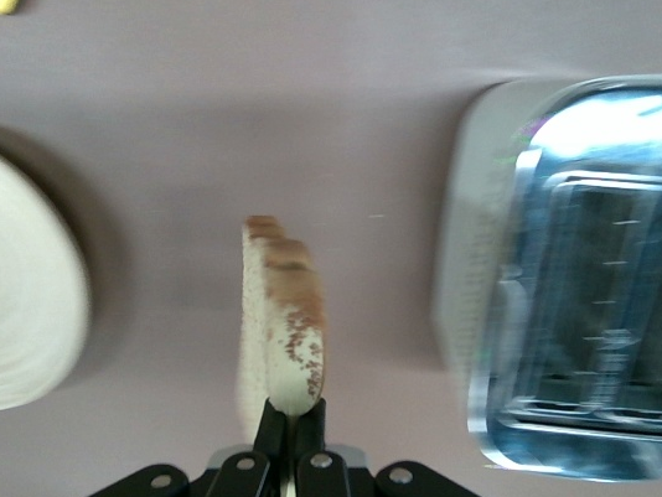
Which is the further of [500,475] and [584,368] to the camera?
[500,475]

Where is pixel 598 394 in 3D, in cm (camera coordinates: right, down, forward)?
(16.6, 9.1, 29.8)

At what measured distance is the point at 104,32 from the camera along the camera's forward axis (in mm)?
413

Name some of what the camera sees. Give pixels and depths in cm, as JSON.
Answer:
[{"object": "toast", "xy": [284, 322], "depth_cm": 14.8}, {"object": "chrome toaster", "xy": [590, 285], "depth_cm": 27.4}]

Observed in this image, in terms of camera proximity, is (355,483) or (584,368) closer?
(355,483)

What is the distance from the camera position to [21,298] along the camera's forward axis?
47.6 centimetres

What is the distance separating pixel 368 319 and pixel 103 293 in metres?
0.277

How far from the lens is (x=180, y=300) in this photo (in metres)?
0.494

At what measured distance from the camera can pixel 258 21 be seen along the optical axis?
40.3 cm

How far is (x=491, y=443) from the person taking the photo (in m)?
0.308

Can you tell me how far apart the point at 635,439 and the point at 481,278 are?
0.143 metres

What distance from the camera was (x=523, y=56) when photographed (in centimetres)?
39.7

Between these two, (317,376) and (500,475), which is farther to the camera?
(500,475)

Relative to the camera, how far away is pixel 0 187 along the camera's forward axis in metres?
0.430

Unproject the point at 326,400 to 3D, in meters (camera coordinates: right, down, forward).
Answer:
(-0.005, 0.165, 0.520)

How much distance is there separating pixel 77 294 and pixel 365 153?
305 mm

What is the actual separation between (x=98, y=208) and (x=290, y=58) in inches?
9.33

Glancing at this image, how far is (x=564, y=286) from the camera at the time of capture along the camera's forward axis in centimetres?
27.4
